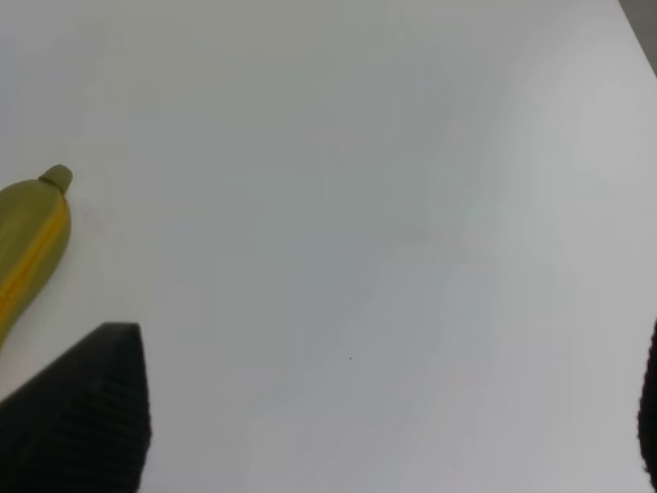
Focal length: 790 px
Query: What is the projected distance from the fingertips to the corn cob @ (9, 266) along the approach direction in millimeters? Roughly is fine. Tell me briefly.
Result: Close to 280 mm.
